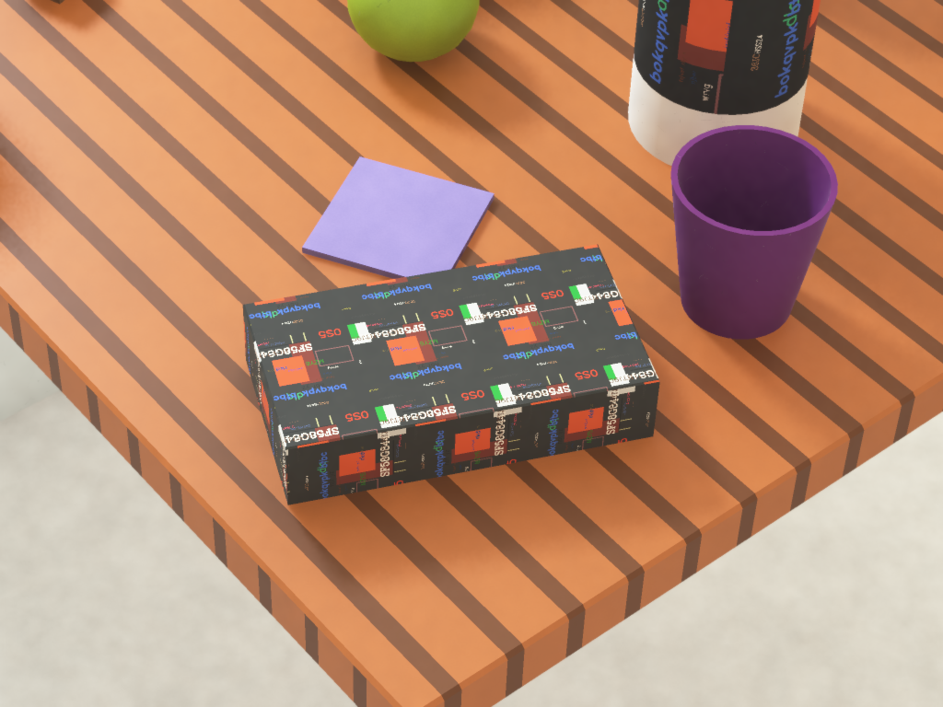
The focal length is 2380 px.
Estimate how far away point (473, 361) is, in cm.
104.8
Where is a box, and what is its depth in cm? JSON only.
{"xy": [448, 373], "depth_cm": 104.2}
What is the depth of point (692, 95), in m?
1.162
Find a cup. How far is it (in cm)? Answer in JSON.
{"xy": [752, 196], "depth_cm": 112.4}
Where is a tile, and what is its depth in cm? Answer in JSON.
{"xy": [397, 221], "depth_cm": 115.9}
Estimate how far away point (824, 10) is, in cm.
129.2
